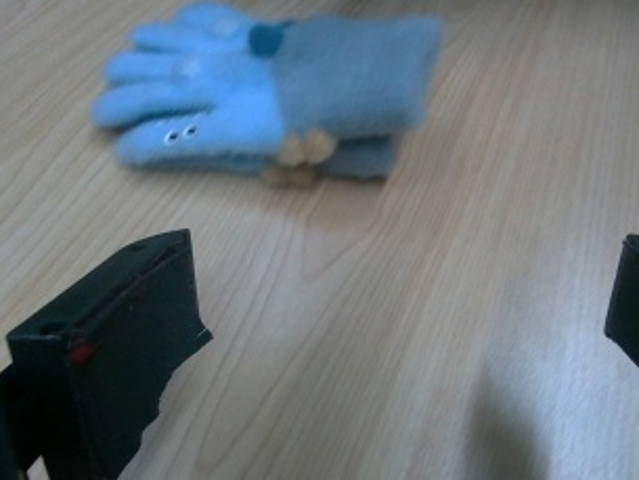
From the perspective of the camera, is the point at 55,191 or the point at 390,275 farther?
the point at 55,191

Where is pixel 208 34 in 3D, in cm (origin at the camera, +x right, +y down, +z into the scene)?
(-4.5, -8.4, 19.0)

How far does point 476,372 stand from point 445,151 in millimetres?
86

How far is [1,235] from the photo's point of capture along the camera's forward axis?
0.539 feet

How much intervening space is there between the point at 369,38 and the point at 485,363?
11.2 cm

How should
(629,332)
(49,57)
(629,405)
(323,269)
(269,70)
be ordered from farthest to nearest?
(49,57), (269,70), (323,269), (629,405), (629,332)

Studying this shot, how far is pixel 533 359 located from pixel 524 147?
0.281 feet

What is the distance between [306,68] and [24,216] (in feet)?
0.367

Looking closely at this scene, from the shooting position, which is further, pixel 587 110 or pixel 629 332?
pixel 587 110

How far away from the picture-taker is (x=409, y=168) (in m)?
0.167

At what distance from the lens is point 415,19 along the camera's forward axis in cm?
15.6

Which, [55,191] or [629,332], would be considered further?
[55,191]

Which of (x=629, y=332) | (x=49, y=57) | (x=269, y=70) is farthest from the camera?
(x=49, y=57)

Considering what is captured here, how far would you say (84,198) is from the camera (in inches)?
6.74

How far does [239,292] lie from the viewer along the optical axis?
143mm

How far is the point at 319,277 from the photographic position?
0.143 m

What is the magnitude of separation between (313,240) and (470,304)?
0.178ft

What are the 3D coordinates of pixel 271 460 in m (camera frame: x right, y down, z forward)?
(-0.012, 0.055, 0.114)

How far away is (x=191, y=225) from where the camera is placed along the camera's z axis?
0.525ft

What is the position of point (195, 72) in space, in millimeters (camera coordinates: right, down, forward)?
(-46, -62, 173)

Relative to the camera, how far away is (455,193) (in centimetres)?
15.8

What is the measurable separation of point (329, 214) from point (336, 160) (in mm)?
19

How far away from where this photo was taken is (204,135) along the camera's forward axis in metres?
0.160
